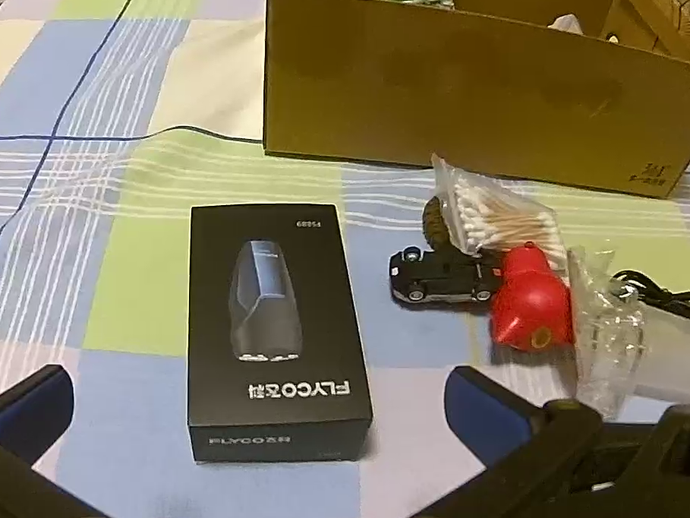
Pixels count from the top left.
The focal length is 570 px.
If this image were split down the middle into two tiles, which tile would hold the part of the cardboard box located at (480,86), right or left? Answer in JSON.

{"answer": "right"}

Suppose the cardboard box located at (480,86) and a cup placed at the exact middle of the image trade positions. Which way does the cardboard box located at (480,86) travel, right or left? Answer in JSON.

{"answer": "left"}

